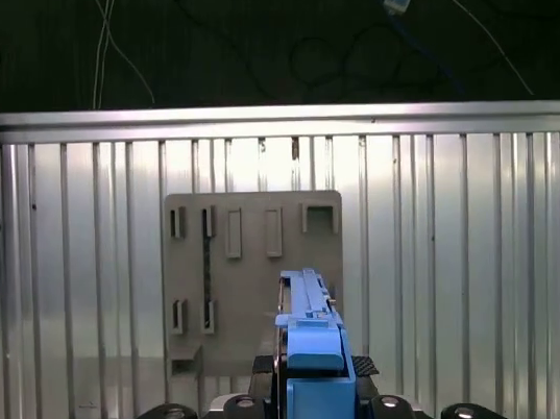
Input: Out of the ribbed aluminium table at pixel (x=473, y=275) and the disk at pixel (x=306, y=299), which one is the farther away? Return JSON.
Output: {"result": "ribbed aluminium table"}
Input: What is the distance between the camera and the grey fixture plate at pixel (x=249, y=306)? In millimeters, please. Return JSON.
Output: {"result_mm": 487}
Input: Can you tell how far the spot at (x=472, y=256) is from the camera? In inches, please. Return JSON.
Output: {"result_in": 19.3}
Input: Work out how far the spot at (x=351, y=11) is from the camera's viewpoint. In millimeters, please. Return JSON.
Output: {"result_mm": 1322}
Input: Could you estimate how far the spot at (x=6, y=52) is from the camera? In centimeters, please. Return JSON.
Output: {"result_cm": 136.8}
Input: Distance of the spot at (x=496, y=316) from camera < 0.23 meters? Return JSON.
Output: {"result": false}
